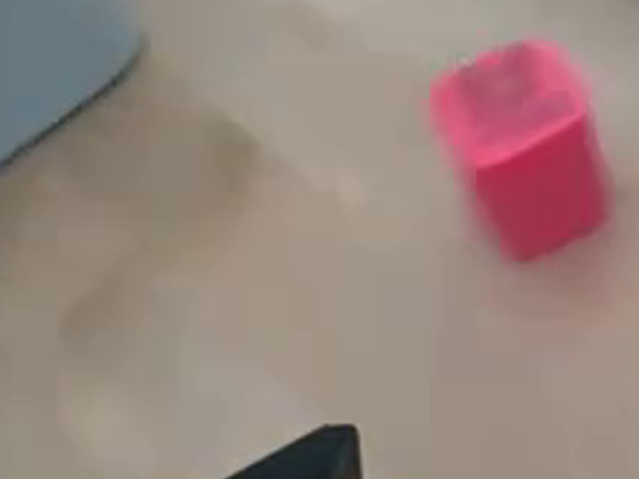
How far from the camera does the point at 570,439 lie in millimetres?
202

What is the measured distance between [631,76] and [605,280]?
0.071m

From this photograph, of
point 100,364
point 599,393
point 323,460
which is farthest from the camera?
point 100,364

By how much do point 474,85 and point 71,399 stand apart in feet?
0.459

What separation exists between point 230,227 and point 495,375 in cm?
10.2

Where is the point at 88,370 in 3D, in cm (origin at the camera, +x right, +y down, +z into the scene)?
(-6.2, 3.7, 27.7)

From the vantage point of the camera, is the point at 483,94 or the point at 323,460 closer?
the point at 323,460

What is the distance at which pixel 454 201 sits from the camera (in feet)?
0.854

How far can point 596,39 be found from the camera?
276mm

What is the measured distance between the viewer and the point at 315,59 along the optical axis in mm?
323

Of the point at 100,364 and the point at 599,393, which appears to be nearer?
the point at 599,393

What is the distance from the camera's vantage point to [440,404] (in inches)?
8.76

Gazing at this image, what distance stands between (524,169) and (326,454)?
0.134 m

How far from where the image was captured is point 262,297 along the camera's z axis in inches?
10.53

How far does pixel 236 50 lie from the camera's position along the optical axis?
13.51 inches

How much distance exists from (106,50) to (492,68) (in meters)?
0.158

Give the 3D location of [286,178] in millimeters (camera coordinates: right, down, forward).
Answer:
(-8, -18, 293)

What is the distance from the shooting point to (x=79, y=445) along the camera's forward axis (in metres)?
0.262

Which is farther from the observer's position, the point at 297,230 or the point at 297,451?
the point at 297,230

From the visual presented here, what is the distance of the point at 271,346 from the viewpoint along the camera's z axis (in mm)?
255

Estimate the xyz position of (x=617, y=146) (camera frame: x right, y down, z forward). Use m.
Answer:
(0.082, -0.026, 0.248)

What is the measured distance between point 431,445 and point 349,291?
5.5cm

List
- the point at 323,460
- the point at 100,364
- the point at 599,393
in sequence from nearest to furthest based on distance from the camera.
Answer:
the point at 323,460 < the point at 599,393 < the point at 100,364
